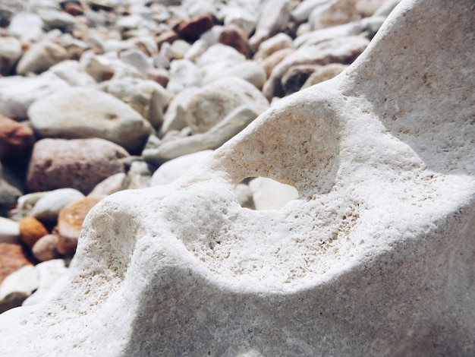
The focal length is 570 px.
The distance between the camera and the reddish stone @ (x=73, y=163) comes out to 0.46 m.
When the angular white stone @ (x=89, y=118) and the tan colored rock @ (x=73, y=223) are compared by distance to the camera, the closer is the tan colored rock.
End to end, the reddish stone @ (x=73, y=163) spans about 0.08 m.
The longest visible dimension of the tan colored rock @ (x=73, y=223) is 0.04 m.
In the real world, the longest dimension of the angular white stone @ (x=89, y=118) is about 0.11 m.
